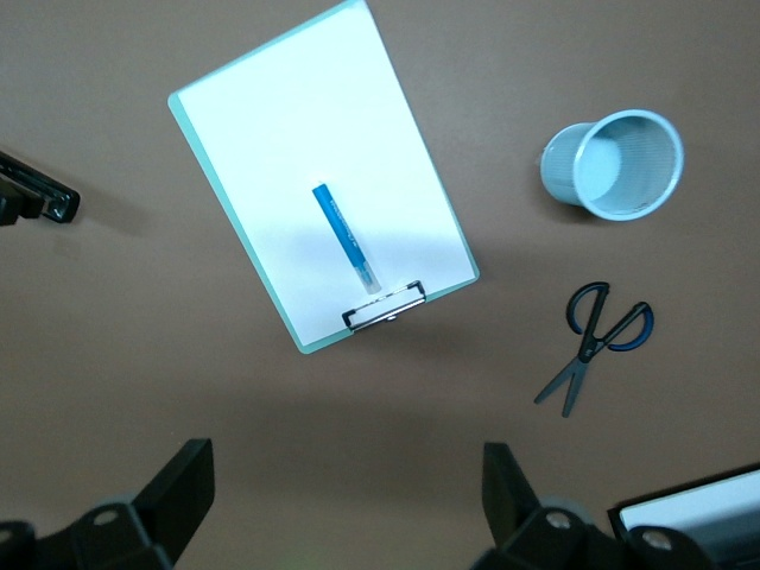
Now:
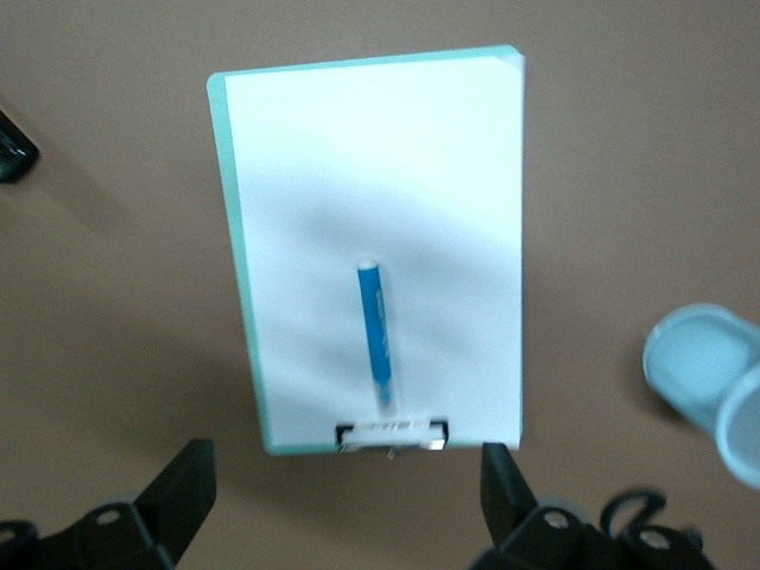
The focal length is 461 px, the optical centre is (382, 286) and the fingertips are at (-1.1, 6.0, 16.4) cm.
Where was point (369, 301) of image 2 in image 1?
[328, 209]
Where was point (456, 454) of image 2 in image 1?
[437, 304]
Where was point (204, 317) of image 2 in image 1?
[224, 266]
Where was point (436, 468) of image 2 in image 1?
[427, 321]
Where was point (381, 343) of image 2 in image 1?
[348, 237]
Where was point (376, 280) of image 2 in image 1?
[327, 193]
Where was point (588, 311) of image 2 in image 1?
[488, 160]
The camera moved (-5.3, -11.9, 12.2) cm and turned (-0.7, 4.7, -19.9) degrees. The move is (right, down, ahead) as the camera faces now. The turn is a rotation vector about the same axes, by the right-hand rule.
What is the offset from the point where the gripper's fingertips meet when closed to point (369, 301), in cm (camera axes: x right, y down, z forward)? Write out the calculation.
Match in image 1: (328, 209)
Lens distortion: small
Corrected for the turn = (328, 209) rotated by (0.7, -4.7, 19.9) degrees = (321, 182)
Disparity in y = 182 - 301 = -119 px
Pixels from centre = 182 - 286 = -104 px
Depth = (focal length * move down - pixels from centre * move ahead) / disparity = (461 * (-11.9) - (-104) * 12.2) / (-119) = (-5485.9 - (-1268.8)) / (-119) = -4217.1 / (-119) = 35.4 cm
Right of the camera = (x - centre x) * depth / focal length = (369 - 382) * 35.4 / 461 = -1.0 cm
Down from the camera = (y - centre y) * depth / focal length = (301 - 286) * 35.4 / 461 = 1.2 cm
Offset = (right, down, depth) - fingertips = (-1.0, 1.2, 35.4) - (-1.1, 6.0, 16.4) = (0.1, -4.8, 19.0) cm
Between the fingers? no
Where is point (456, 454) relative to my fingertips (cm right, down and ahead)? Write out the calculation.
Match in image 1: (437, 304)
Lens distortion: small
Corrected for the turn = (437, 304) rotated by (0.7, -4.7, 19.9) degrees = (391, 309)
Disparity in y = 309 - 454 = -145 px
Pixels from centre = 309 - 286 = 23 px
Depth = (focal length * move down - pixels from centre * move ahead) / disparity = (461 * (-11.9) - 23 * 12.2) / (-145) = (-5485.9 - 280.6) / (-145) = -5766.5 / (-145) = 39.8 cm
Right of the camera = (x - centre x) * depth / focal length = (456 - 382) * 39.8 / 461 = 6.4 cm
Down from the camera = (y - centre y) * depth / focal length = (454 - 286) * 39.8 / 461 = 14.5 cm
Offset = (right, down, depth) - fingertips = (6.4, 14.5, 39.8) - (-1.1, 6.0, 16.4) = (7.5, 8.5, 23.4) cm
Between the fingers? no
